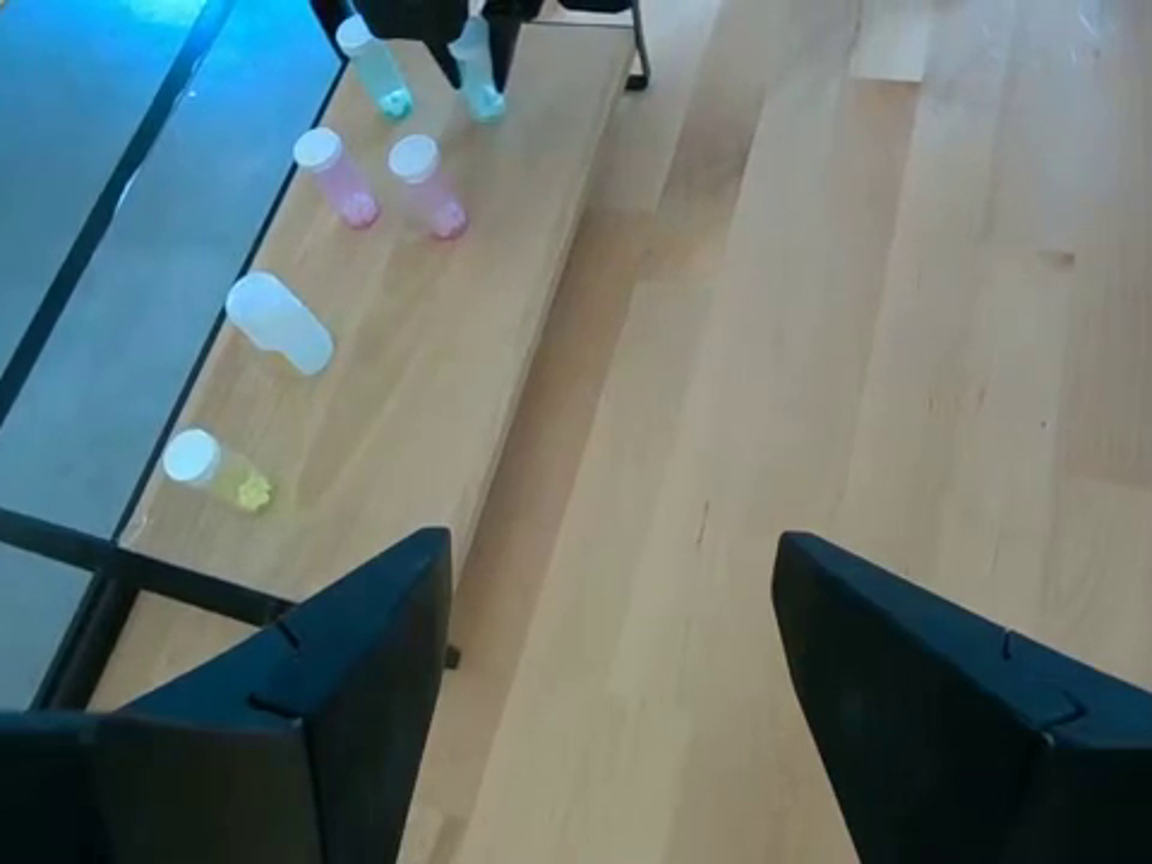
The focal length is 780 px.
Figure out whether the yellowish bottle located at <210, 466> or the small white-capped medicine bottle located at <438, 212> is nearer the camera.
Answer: The yellowish bottle.
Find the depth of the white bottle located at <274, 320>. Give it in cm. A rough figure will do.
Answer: 40 cm.
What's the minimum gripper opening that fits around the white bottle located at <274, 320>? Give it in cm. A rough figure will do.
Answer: 3 cm.
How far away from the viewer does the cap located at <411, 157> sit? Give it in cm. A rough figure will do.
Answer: 40 cm.
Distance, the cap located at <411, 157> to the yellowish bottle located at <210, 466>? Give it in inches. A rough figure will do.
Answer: 7 in.
